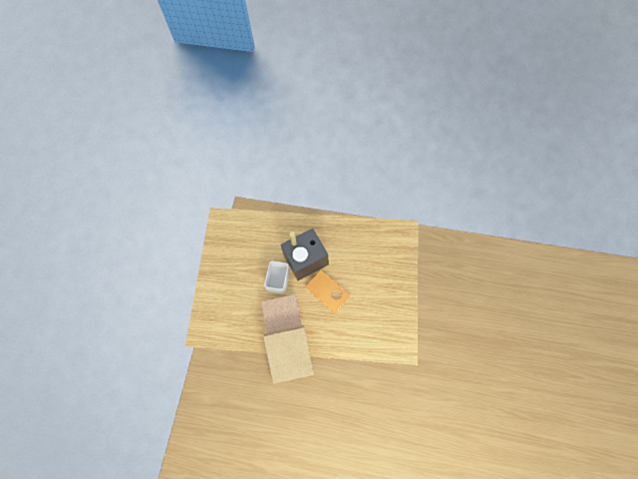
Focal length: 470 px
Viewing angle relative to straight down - 22 deg
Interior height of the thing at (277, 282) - 0.03m
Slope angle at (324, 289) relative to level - 0 deg
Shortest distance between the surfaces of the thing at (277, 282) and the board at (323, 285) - 0.04m
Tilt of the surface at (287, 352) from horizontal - 23 deg
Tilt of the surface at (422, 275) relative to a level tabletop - 0 deg
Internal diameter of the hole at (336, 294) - 0.03m
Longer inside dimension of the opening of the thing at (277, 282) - 0.06m
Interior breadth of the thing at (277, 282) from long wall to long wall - 0.04m
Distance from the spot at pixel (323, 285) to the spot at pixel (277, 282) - 0.11m
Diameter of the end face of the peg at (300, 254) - 0.03m
